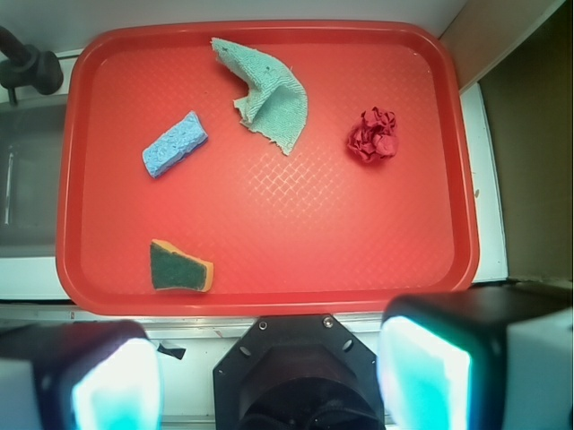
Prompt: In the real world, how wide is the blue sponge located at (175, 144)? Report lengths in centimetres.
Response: 2.8 cm

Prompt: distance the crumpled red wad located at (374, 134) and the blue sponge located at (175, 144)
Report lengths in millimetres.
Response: 184 mm

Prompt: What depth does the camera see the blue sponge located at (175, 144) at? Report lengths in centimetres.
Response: 27.4 cm

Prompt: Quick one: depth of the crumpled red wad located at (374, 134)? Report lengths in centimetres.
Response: 26.8 cm

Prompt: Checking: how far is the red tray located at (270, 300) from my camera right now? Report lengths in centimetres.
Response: 26.9 cm

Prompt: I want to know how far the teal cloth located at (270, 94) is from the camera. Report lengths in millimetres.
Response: 276 mm

